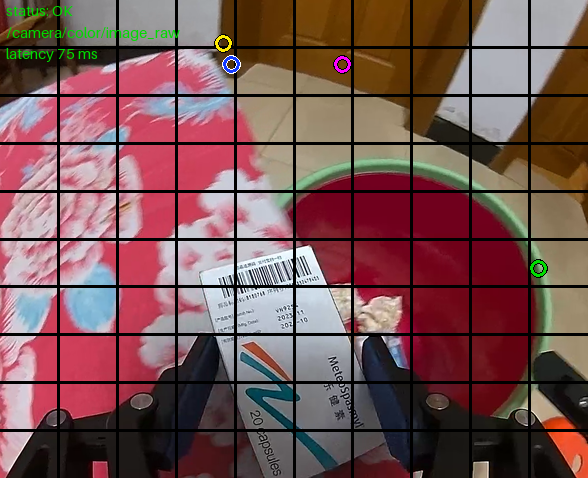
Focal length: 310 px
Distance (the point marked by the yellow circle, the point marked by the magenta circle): 55.9 centimeters
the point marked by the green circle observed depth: 20.4 centimeters
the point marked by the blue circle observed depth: 124.6 centimeters
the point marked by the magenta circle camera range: 130.5 centimeters
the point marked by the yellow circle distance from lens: 115.6 centimeters
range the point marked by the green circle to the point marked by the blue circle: 141.9 centimeters
